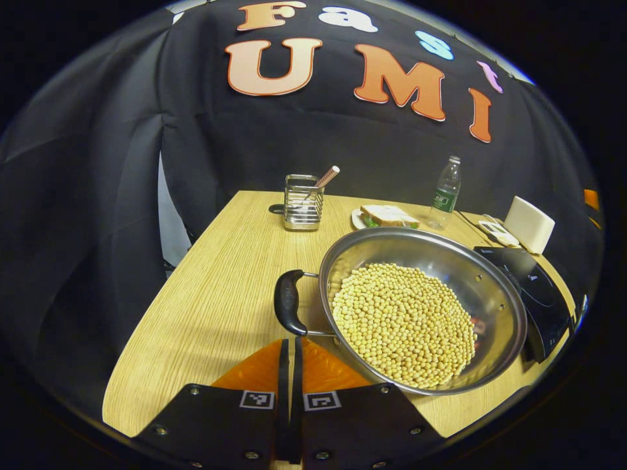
Input: Could you estimate how far the wooden table seen at x=214, y=294 is from the camera, in centimeters? Just the number.
Output: 22.8
Input: Is it more than 80 centimeters from the camera to the plate seen at x=358, y=220? Return a boolean.
Output: false
Input: Between the point at x=392, y=279 and the plate seen at x=358, y=220, what's the distance, in centimeters? Just the number.
Output: 21.7
Input: depth of the point at x=189, y=232
Answer in centimeters. Just the number.
Output: 70.9
Input: Is the point at x=260, y=284 more distant from the camera than 10 centimeters? Return a boolean.
Output: true
Input: Which object, the point at x=238, y=202 or the point at x=415, y=167, has more distance to the camera?
Output: point at x=415, y=167
